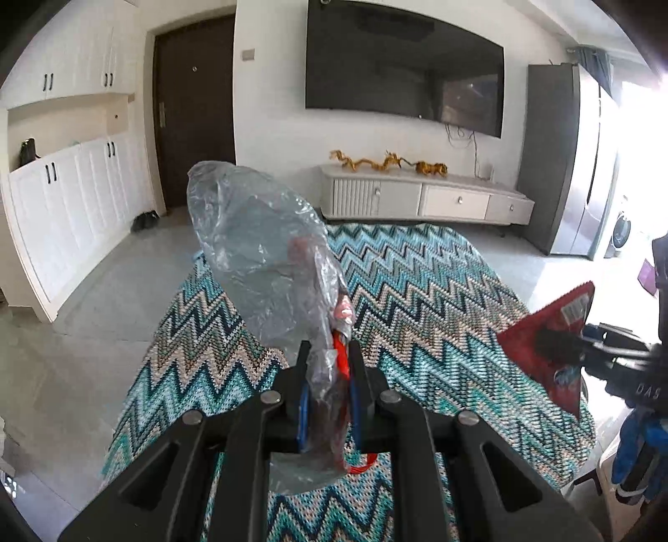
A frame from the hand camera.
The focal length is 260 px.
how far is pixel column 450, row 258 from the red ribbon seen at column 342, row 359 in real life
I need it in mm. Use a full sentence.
The estimated distance from pixel column 450, row 258 to the red ribbon seen at column 342, row 359 is 472 mm.
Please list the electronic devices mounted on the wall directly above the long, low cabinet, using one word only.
Television
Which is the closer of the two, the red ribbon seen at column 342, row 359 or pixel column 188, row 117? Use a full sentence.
Looking at the red ribbon seen at column 342, row 359 and pixel column 188, row 117, the camera sits closer to the red ribbon seen at column 342, row 359.
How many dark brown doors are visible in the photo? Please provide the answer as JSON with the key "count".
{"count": 1}
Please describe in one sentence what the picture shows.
A black gripper holds a clear plastic bag with red strips over a surface covered in a teal, white and brown zigzag pattern, while another gripper at the right holds a red packet in a bright room.
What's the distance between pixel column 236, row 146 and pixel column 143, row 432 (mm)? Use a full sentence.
In the real scene, pixel column 236, row 146 and pixel column 143, row 432 are separated by 1785 mm, point to point.
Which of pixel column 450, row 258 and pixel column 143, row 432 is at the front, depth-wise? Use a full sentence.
Looking at pixel column 450, row 258 and pixel column 143, row 432, what sits nearer the lens is pixel column 143, row 432.
